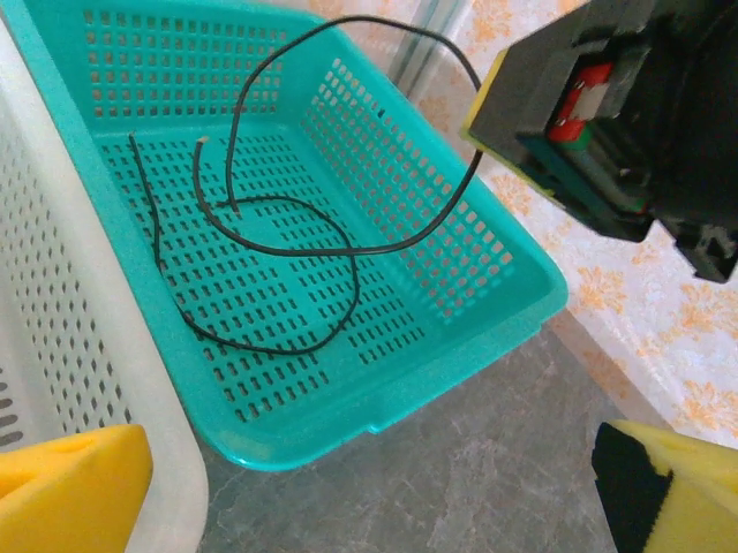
> Which half of the photo would you search to find the part of the white basket at (83, 369), right or left?
left
> Moving sideways, through which edge could the white basket at (83, 369) leave the frame only after the longer trip: left or right?
right
